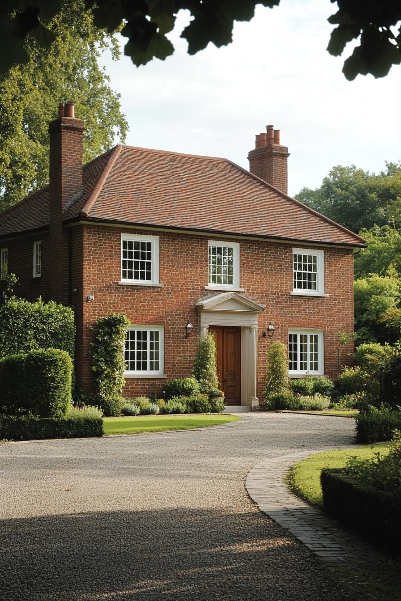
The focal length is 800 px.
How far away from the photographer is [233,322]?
25.7 m

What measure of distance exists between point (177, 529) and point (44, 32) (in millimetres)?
4979

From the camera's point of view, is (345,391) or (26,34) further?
(345,391)

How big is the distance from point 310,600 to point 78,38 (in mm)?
27979

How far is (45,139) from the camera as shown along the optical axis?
123ft

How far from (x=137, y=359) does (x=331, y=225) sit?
9192mm

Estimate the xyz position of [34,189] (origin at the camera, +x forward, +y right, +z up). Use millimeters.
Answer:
(37531, -7818, 5223)

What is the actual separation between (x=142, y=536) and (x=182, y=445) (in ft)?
25.5

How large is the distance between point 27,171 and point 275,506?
22809 mm

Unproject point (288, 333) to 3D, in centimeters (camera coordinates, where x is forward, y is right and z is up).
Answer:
(2733, 303, -114)

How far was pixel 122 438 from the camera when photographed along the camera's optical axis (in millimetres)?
16422

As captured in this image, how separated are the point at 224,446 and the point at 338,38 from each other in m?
11.2

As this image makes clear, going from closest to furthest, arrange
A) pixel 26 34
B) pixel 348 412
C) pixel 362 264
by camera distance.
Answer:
pixel 26 34
pixel 348 412
pixel 362 264

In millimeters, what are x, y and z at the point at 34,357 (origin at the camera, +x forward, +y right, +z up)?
(17156, -3583, -1239)

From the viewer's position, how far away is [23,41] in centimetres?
383

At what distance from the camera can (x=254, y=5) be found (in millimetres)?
3910

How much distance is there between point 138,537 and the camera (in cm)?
716

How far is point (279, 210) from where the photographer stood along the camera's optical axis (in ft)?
92.5

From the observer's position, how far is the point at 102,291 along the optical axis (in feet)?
77.7

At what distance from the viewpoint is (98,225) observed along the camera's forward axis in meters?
23.7

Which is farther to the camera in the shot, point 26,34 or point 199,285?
point 199,285

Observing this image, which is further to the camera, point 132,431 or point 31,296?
point 31,296

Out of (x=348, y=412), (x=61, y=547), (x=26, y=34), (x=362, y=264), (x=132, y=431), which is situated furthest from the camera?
(x=362, y=264)
